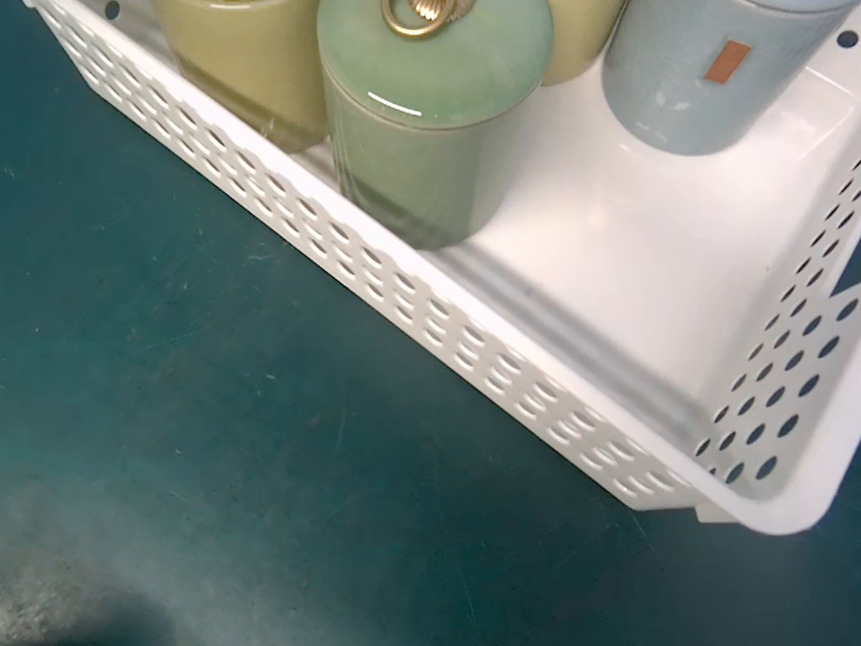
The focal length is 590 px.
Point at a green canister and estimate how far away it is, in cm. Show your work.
Location: (435, 29)
Edge pixels: (321, 50), (522, 115)
Apparent size = √((522 - 321)² + (115 - 50)²) = 211 px
Real size ≈ 7.0 cm
Depth = focal length × real size / apparent size = 590 × 7.0 / 211 = 19.6 cm
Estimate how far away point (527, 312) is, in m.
0.268
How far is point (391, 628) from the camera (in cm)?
22.7
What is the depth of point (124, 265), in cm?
26.6
